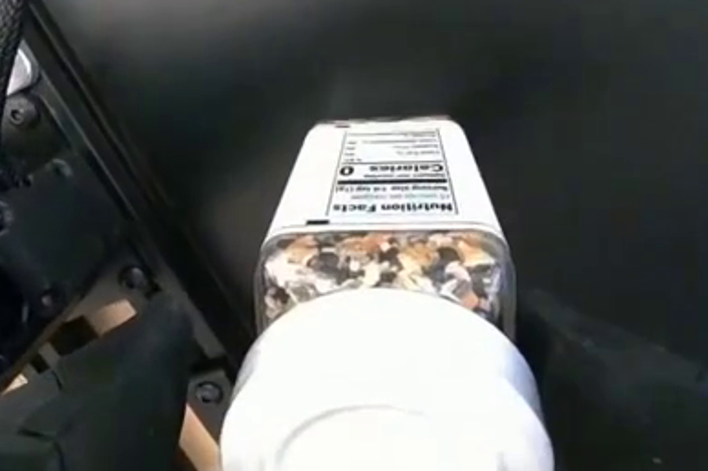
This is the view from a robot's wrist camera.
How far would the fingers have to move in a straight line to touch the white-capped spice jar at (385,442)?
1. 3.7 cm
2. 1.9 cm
1.
